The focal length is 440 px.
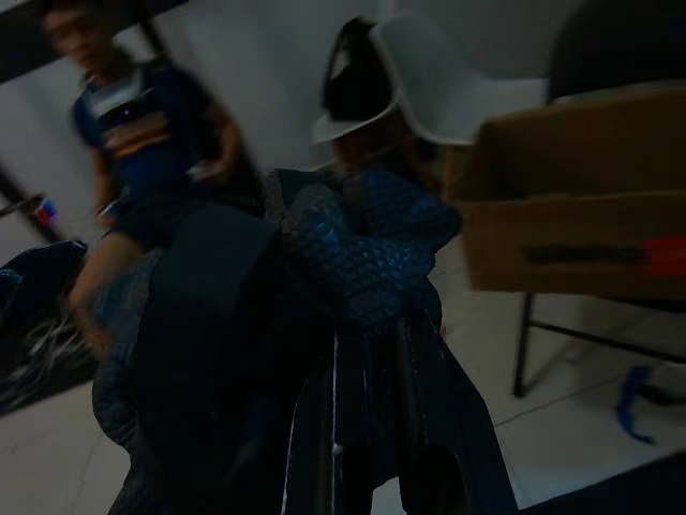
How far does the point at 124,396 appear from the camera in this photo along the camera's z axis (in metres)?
0.10

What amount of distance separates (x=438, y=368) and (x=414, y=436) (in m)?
0.01

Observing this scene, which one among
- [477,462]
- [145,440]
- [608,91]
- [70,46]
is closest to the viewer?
[477,462]

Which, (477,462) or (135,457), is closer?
(477,462)

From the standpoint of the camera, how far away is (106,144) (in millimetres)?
1272

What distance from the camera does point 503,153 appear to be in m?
0.86

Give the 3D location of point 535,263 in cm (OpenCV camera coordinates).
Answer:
(27.8, 1.9, 63.5)

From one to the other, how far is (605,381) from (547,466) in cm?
22.4

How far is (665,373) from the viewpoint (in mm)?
866

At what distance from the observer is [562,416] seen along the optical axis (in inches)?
34.20

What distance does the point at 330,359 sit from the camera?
0.261ft

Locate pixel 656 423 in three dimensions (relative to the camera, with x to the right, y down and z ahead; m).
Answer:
(0.576, 0.320, 0.806)

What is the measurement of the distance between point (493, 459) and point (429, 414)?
0.037ft

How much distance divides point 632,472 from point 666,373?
22.2cm

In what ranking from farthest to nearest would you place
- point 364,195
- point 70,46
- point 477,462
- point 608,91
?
point 70,46 → point 608,91 → point 364,195 → point 477,462

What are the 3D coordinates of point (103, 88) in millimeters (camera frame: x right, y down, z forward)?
(-671, -449, 1207)

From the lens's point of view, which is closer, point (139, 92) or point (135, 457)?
point (135, 457)

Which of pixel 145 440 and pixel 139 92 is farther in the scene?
pixel 139 92

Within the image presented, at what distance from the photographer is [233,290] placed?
81mm

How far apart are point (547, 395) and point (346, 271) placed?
978 millimetres

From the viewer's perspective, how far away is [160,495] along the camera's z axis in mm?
90

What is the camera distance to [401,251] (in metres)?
0.09

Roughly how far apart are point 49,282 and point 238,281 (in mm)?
194
